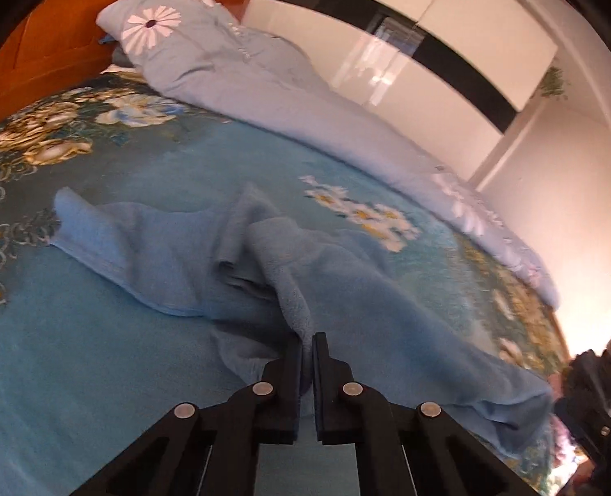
### Between point (200, 87) and point (332, 367), what's the distance? I need it in cm.
60.0cm

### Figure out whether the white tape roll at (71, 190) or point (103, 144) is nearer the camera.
I'd need a view that shows the white tape roll, and this one doesn't.

### Estimate how far from the lens point (169, 229) is. I need it in cm.
19.4cm

### i need the depth for the light blue fleece garment at (184, 255)
I need it in cm.
18.3cm

